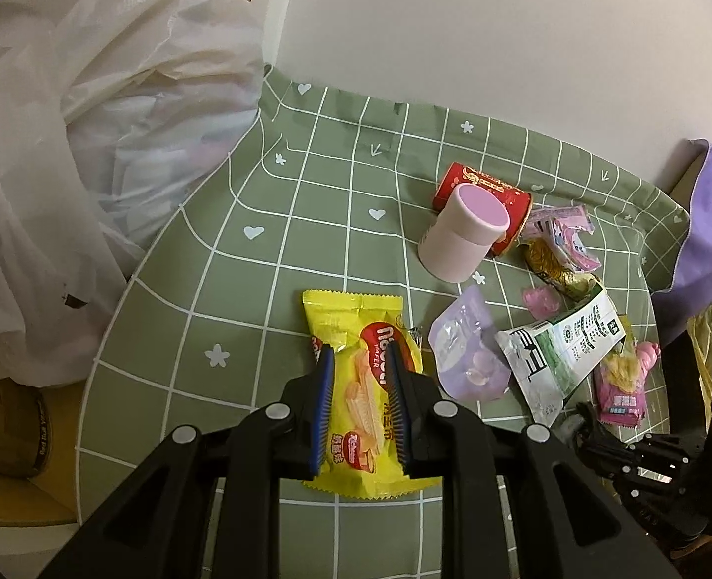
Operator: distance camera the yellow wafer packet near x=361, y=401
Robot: 148 mm.
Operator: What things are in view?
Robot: A yellow snack packet, a pink bottle, a red can, several other wrappers and packets, a green cloth, a white plastic bag and black gripper jaws are in view.
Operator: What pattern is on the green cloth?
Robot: White grid with small hearts and flowers
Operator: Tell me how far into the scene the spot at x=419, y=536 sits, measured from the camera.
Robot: 126 mm.
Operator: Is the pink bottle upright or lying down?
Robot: Upright
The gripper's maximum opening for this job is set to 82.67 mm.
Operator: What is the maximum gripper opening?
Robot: The maximum gripper opening is 82.67 mm.
